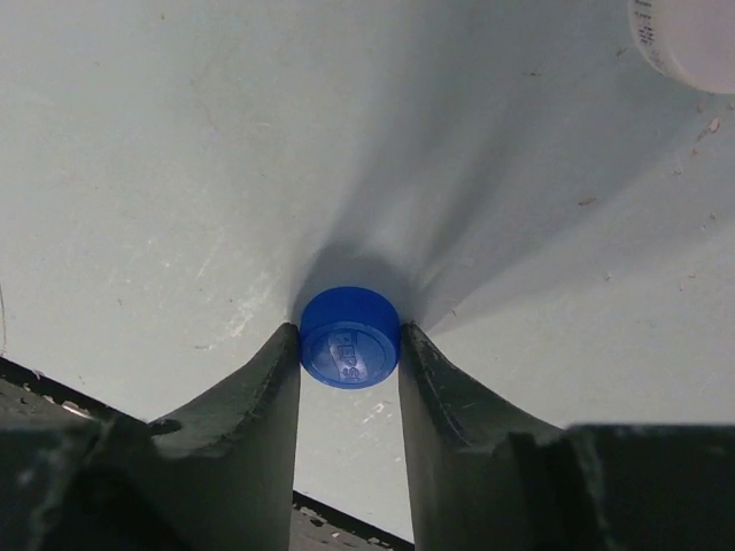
depth of the white cap at pixel [732, 46]
Reply in plain English.
Answer:
The distance from the camera to the white cap at pixel [732, 46] is 9.1 cm.
depth of the blue cap at pixel [349, 318]
Reply in plain English.
Answer:
The distance from the camera to the blue cap at pixel [349, 318] is 13.3 cm.
Looking at the picture, what's the actual width of the blue cap at pixel [349, 318]? Reply in plain English.
Answer:
The breadth of the blue cap at pixel [349, 318] is about 2.7 cm.
